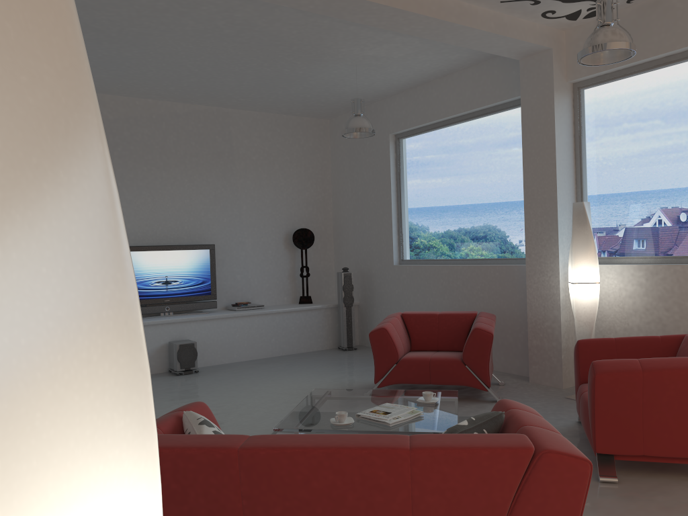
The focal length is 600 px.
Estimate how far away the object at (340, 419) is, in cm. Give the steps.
Edge pixels: (330, 420), (353, 419)
True size ≈ 15.5 cm
Size in the image = √((353 − 330)² + (420 − 419)²) = 23 px
Depth = focal length × true size ÷ size in the image = 600 × 15.5 ÷ 23 = 404.3 cm
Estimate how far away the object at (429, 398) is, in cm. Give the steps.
Edge pixels: (417, 397), (439, 400)
True size ≈ 15.7 cm
Size in the image = √((439 − 417)² + (400 − 397)²) = 22 px
Depth = focal length × true size ÷ size in the image = 600 × 15.7 ÷ 22 = 428.2 cm
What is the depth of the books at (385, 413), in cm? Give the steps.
Edge pixels: (356, 413), (423, 416)
True size ≈ 44.5 cm
Size in the image = √((423 − 356)² + (416 − 413)²) = 67 px
Depth = focal length × true size ÷ size in the image = 600 × 44.5 ÷ 67 = 398.5 cm
